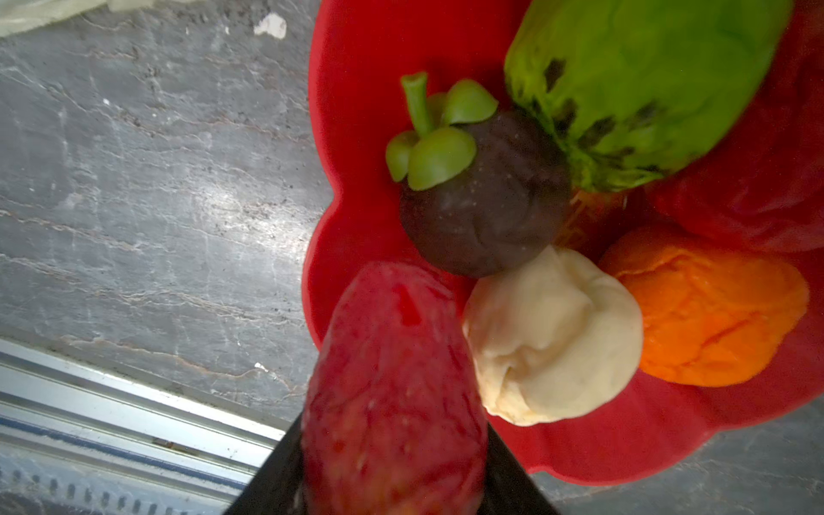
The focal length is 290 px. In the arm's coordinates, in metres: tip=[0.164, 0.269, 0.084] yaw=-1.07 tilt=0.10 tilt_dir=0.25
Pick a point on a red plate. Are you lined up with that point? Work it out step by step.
Red plate: pixel (356, 133)
Spot straight below the gripper: (388, 300)
Gap right in the picture ≈ -0.009 m
Gap up in the picture ≈ 0.083 m
Picture right, in the arm's axes = (cos(yaw), sin(yaw)) = (cos(-1.07), sin(-1.07)) = (0.480, -0.877)
Picture up, in the arm's axes = (-sin(yaw), cos(yaw)) = (0.877, 0.480)
Move = gap right × picture right + gap up × picture up = -0.009 × (0.480, -0.877) + 0.083 × (0.877, 0.480) = (0.068, 0.048) m
New position = tip + move = (0.164, 0.269) + (0.068, 0.048) = (0.232, 0.317) m
Length of the move = √(0.068² + 0.048²) = 0.083 m
Lined up (within 0.02 m)? 0.083 ≥ 0.02, so no
